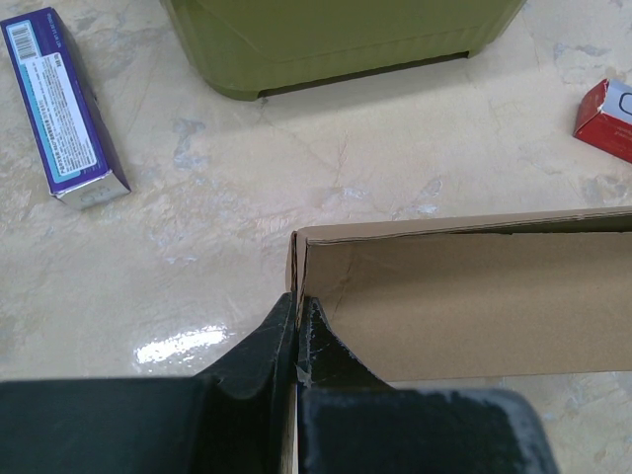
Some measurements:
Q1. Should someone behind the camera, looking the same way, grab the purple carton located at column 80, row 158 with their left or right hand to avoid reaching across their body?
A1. left

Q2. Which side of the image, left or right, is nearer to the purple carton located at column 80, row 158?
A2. left

